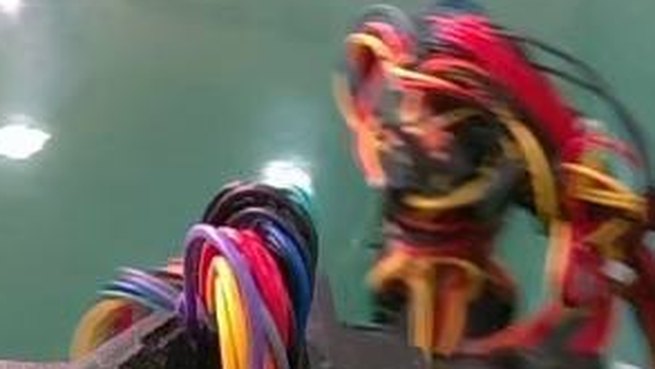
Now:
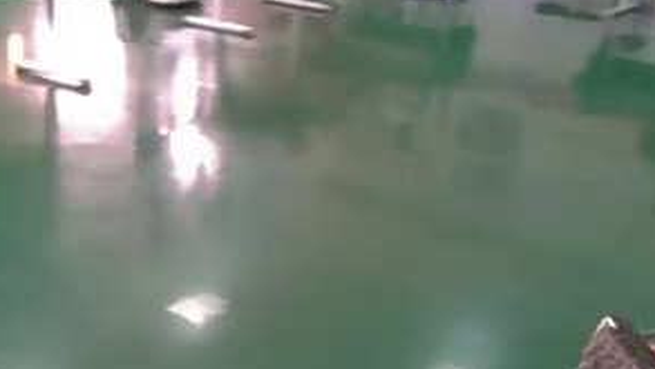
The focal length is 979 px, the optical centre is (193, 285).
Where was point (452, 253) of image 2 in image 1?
[257, 40]
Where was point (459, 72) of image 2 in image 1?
out of view
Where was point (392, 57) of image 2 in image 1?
out of view
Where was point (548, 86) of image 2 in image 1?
out of view
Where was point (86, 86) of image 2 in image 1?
out of view
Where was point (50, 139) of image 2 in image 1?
out of view
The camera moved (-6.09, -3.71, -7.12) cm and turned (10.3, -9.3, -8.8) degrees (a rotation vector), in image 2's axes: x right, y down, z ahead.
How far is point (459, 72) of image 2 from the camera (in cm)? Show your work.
In image 1: out of view, so can't triangulate
Depth ≈ 474.4 cm
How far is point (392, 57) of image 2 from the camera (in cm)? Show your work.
In image 1: out of view, so can't triangulate
Depth ≈ 492.9 cm
